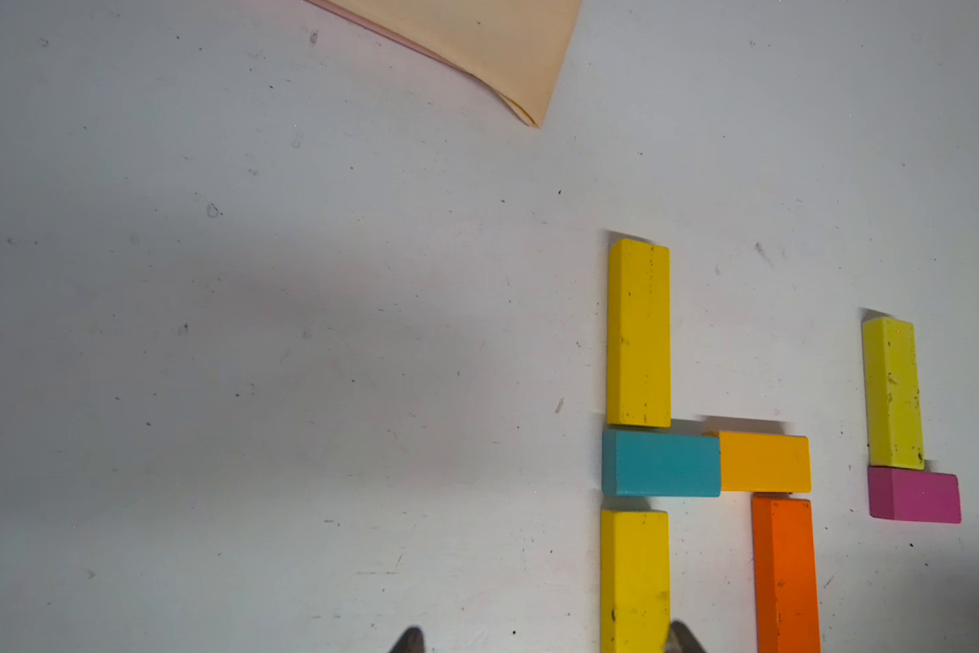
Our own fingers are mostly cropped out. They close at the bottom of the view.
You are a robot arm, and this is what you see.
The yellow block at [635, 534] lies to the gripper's right.
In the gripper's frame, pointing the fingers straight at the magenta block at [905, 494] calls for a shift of 219 millimeters to the right and 88 millimeters down.
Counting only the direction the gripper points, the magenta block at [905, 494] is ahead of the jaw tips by 154 millimeters.
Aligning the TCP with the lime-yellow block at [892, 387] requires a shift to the right.
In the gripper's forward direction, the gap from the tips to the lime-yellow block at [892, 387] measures 191 millimeters.
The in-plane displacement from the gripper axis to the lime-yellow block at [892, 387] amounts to 220 millimeters to the right and 40 millimeters down.
